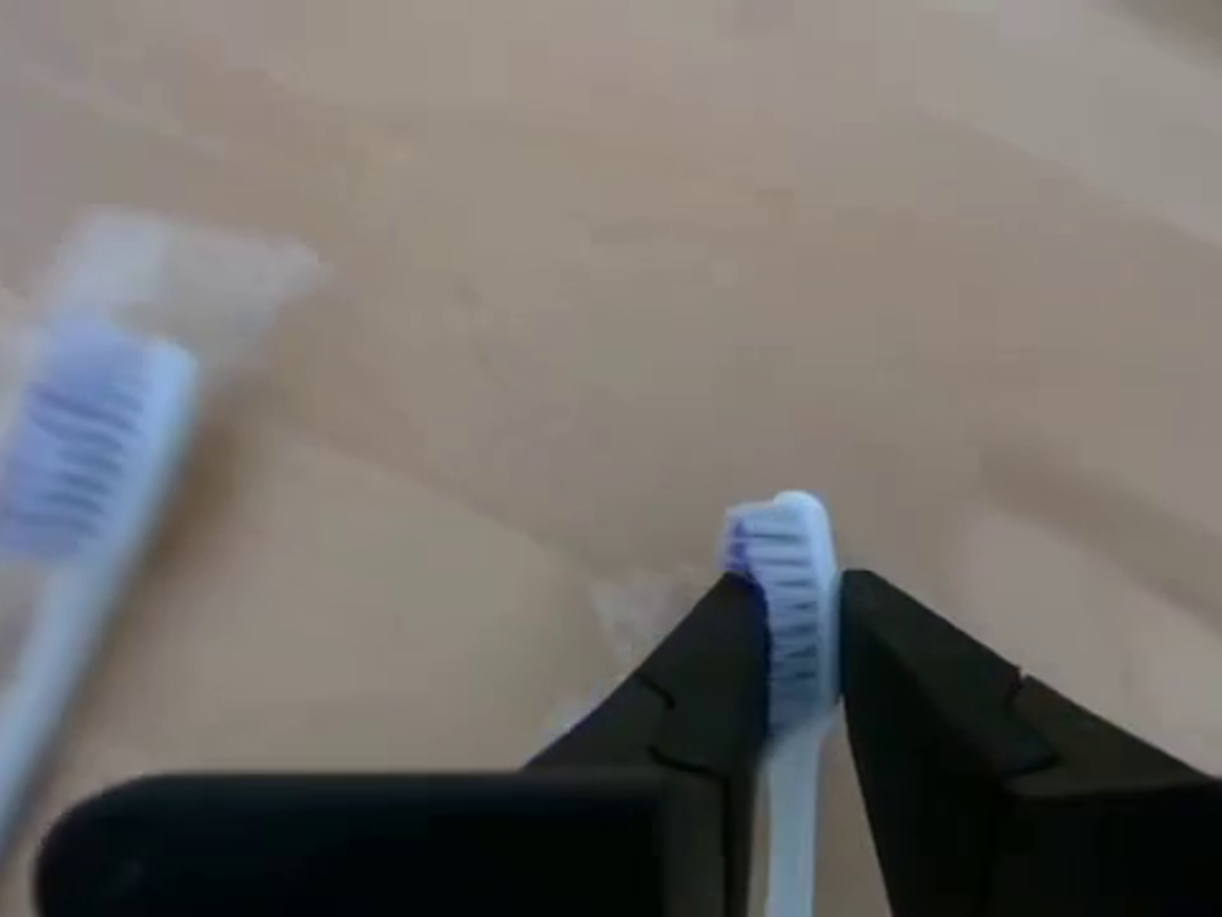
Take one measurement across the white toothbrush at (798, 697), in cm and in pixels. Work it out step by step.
Actual span ≈ 4.9 cm
Endpoints: (774, 495), (817, 846)
Span in the image = √((817 − 774)² + (846 − 495)²) = 354 px
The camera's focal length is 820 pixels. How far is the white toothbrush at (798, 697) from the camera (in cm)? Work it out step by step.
Distance from the camera = focal length × actual span / span in the image = 820 × 4.9 / 354 = 11.4 cm
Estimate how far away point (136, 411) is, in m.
0.109
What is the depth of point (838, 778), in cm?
11.3
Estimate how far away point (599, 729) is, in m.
0.064
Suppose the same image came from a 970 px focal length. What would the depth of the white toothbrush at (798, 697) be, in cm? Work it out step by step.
Distance from the camera = focal length × actual span / span in the image = 970 × 4.9 / 354 = 13.4 cm
